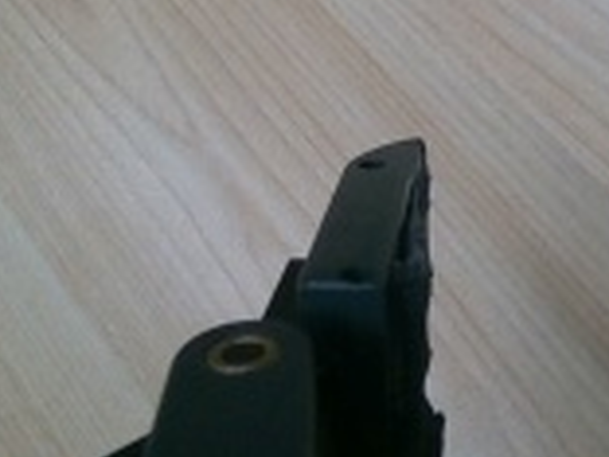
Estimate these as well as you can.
| the spot at pixel (501,56) distance from viewpoint (inches) | 6.1 |
| the spot at pixel (5,146)/the spot at pixel (486,298) farther from lens | spot at pixel (5,146) |
| the spot at pixel (208,267) camera range (inches) | 6.7 |
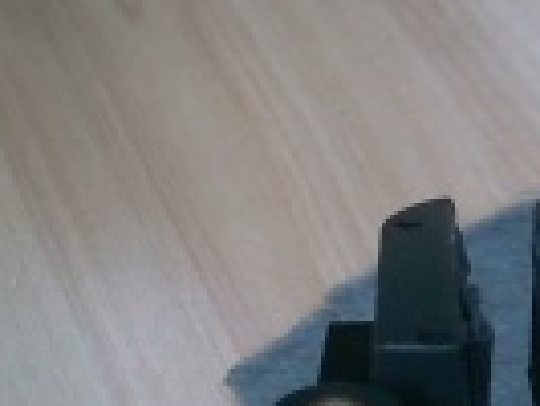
| the spot at pixel (537,26) distance from viewpoint (inches) | 7.3 |
| the spot at pixel (497,91) camera range (inches) | 7.2 |
